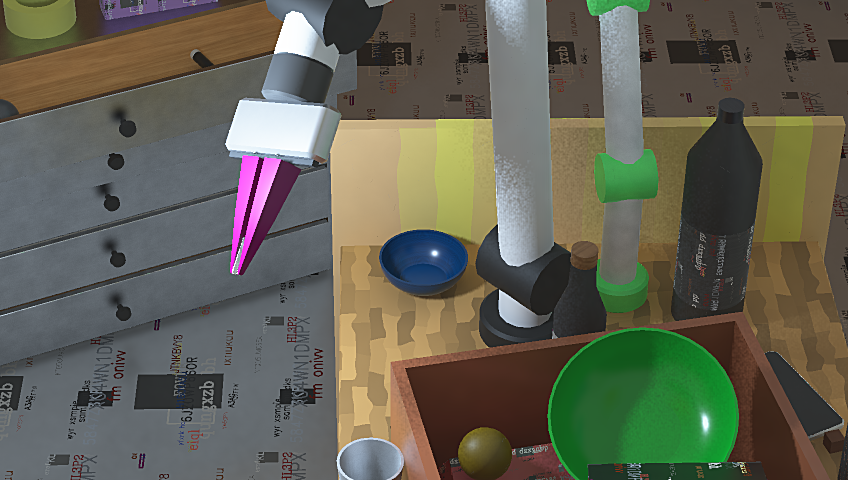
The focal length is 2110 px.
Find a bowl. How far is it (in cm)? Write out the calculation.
Location: (642, 403)
Opposite edges: (548, 411), (732, 387)
Size in pixels = √((732 − 548)² + (411 − 387)²) = 186 px
True size ≈ 19.4 cm
Distance = focal length × true size / size in pixels = 2110 × 19.4 / 186 = 220.1 cm
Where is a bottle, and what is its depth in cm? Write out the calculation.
Location: (717, 218)
Opposite edges: (682, 207), (755, 214)
Size in pixels = √((755 − 682)² + (214 − 207)²) = 73 px
True size ≈ 8.5 cm
Distance = focal length × true size / size in pixels = 2110 × 8.5 / 73 = 245.7 cm
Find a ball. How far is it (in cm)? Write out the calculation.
Location: (485, 454)
Opposite edges: (458, 453), (511, 453)
Size in pixels = 511 − 458 = 53 px
True size ≈ 5.5 cm
Distance = focal length × true size / size in pixels = 2110 × 5.5 / 53 = 219.0 cm
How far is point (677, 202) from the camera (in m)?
2.675
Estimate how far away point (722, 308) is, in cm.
255.0
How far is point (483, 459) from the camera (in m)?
2.189
